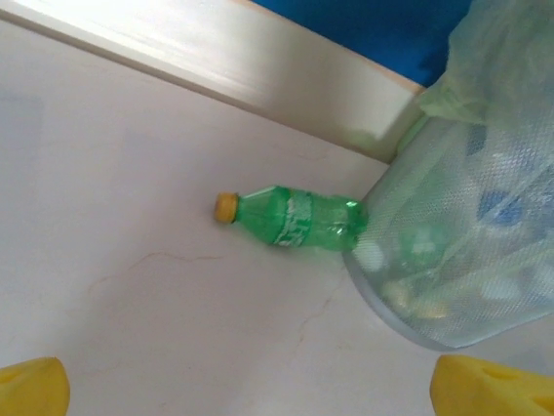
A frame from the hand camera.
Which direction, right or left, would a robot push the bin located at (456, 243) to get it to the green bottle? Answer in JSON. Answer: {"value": "left"}
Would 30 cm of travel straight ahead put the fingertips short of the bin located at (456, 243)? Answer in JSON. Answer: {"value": false}
